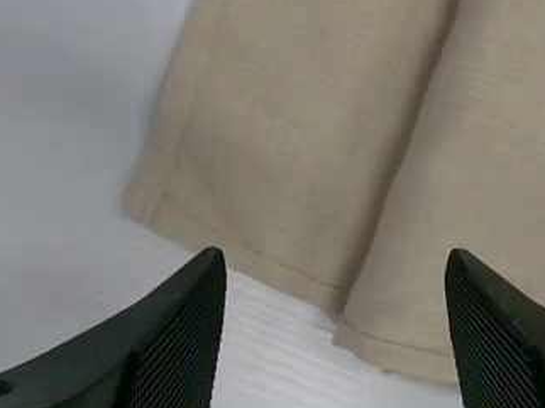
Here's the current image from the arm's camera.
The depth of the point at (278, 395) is 10 inches.
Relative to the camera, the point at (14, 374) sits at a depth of 3 inches.
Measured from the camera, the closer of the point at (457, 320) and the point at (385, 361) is the point at (457, 320).
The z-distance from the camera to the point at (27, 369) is 3 inches.
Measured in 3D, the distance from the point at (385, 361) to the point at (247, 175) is 3 inches.
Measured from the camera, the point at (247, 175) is 10 inches away.
